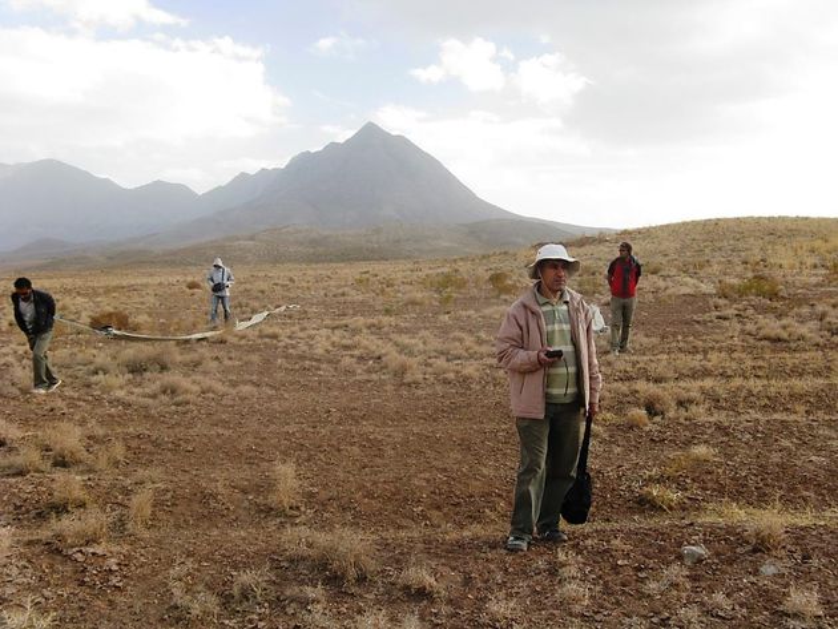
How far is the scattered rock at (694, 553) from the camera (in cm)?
434.4
